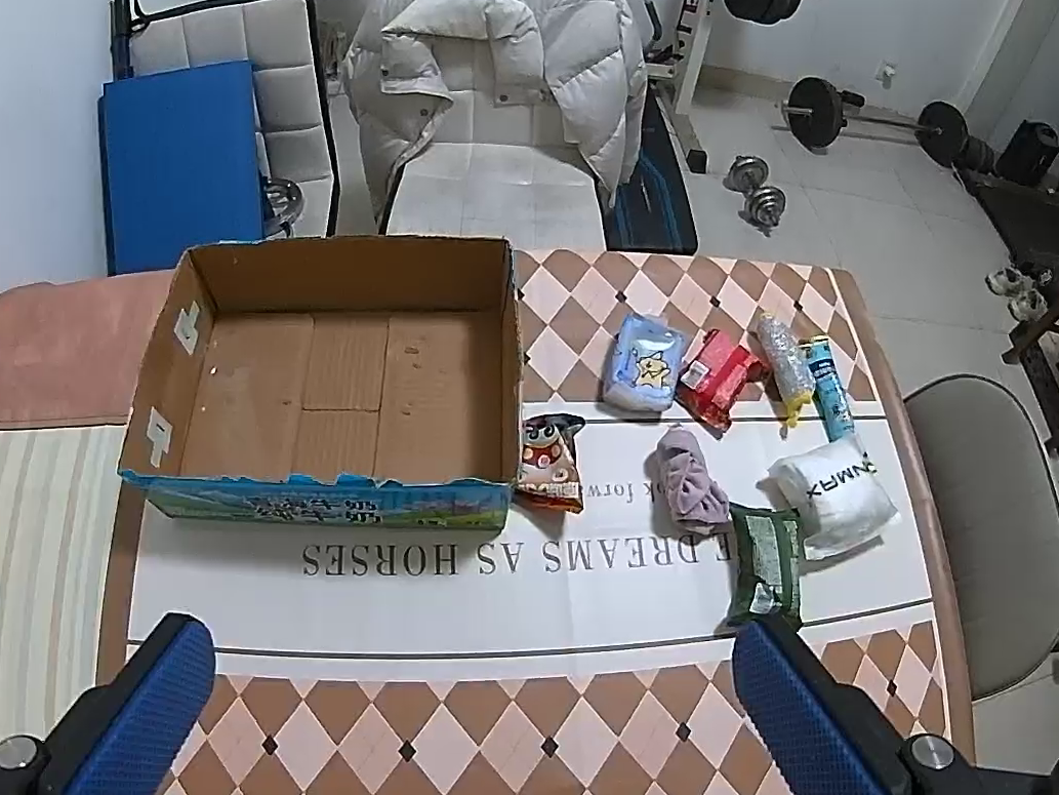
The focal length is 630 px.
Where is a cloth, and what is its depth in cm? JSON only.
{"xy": [693, 498], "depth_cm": 55.4}
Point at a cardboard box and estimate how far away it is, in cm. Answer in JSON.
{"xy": [334, 378], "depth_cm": 64.3}
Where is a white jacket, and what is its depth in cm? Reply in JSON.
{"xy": [557, 21], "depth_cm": 104.5}
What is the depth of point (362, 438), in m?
0.613
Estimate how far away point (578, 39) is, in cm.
106.0
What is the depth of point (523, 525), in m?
0.585
